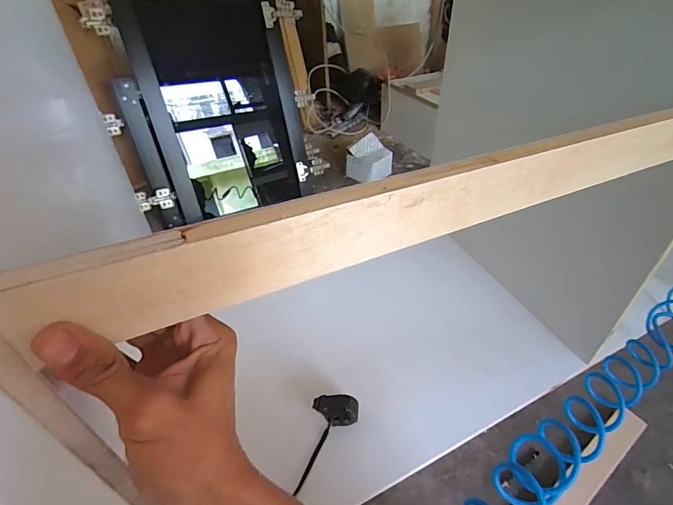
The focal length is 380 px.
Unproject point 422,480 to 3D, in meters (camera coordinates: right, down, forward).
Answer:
(0.149, 0.389, 0.643)

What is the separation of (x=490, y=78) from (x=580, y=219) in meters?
0.377

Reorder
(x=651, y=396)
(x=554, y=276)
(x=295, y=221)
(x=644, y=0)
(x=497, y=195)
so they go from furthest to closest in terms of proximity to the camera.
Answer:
(x=554, y=276) → (x=651, y=396) → (x=644, y=0) → (x=497, y=195) → (x=295, y=221)

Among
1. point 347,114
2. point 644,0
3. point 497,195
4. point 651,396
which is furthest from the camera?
point 347,114

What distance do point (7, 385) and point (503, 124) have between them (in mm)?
883

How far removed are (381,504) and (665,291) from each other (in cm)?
79.6

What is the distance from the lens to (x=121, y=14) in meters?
0.938

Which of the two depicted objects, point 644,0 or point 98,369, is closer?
point 98,369

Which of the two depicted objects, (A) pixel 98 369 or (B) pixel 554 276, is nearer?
(A) pixel 98 369

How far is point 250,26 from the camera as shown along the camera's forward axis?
3.517ft

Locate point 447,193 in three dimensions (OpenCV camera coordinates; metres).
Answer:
(0.079, -0.041, 0.263)

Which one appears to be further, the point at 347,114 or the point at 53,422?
the point at 347,114

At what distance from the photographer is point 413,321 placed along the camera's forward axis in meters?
0.896

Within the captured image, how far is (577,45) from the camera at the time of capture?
0.637m

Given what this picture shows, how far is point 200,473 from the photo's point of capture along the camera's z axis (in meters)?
0.215

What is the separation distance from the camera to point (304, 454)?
0.631 m

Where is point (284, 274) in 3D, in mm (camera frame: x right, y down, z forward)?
(-31, 14, 243)

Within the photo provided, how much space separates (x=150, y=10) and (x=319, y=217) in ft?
3.814

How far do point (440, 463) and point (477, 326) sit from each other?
30.8 cm

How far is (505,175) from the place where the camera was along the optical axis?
0.906ft

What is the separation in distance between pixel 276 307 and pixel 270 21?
0.769 metres

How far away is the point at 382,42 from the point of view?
1871mm

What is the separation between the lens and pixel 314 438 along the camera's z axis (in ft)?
2.122
